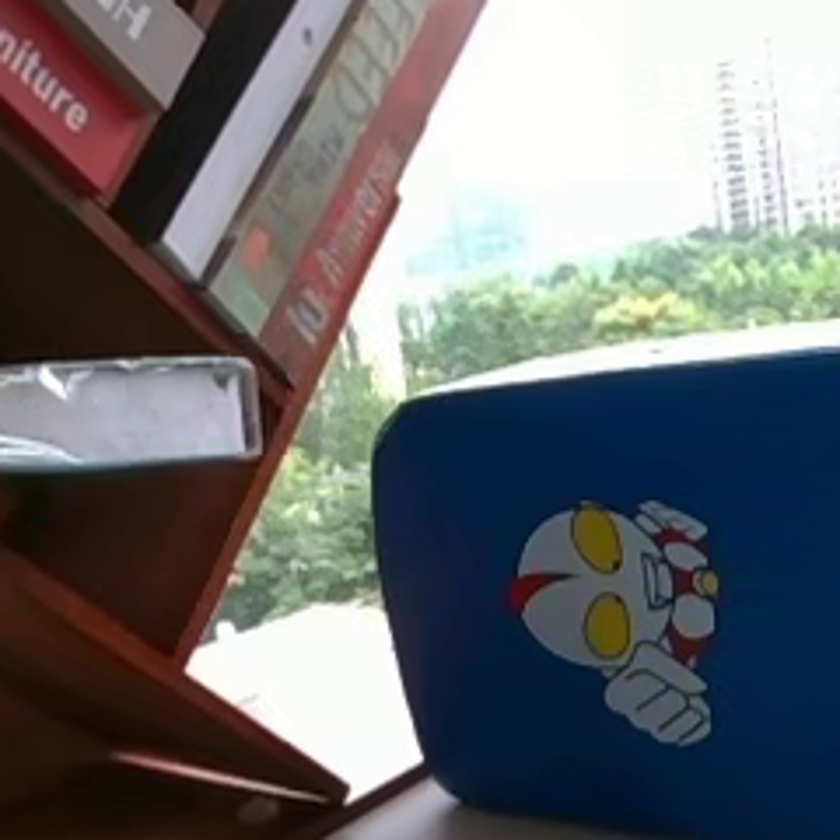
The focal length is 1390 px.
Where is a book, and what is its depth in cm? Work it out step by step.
Pixel: (8, 411)
Edge pixels: (7, 369), (12, 473)
Size in the image = √((12 − 7)² + (473 − 369)²) = 104 px
Physical size ≈ 3.1 cm
Depth = focal length × physical size / size in the image = 1390 × 3.1 / 104 = 41.4 cm
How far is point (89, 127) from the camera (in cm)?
42.4
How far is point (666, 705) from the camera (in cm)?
44.5
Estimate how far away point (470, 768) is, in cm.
51.6
